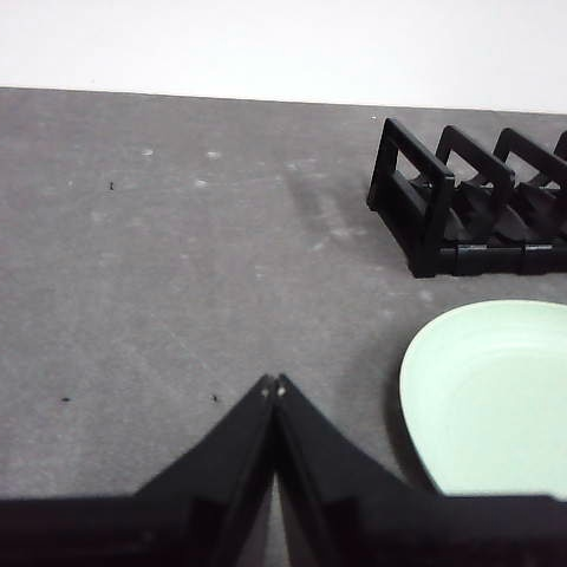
- Work out how far the gripper fingertips are from the green plate located at (530,408).
- About 217 mm.
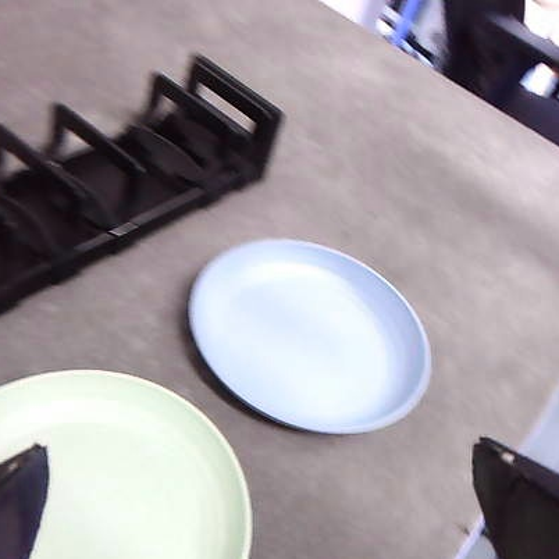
- Work out how far the gripper fingertips are from the blue plate located at (308,335).
- About 411 mm.
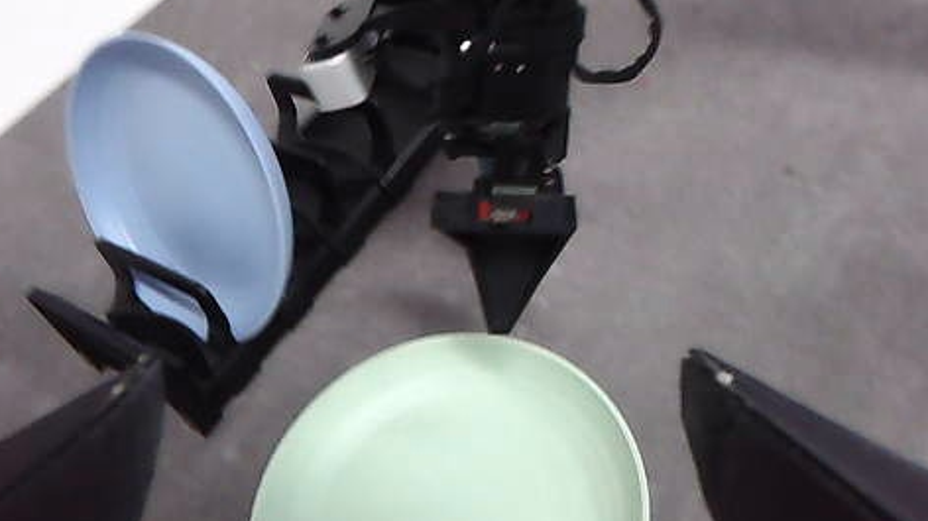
- Work out how far the gripper fingertips are from the green plate located at (449,508).
- About 365 mm.
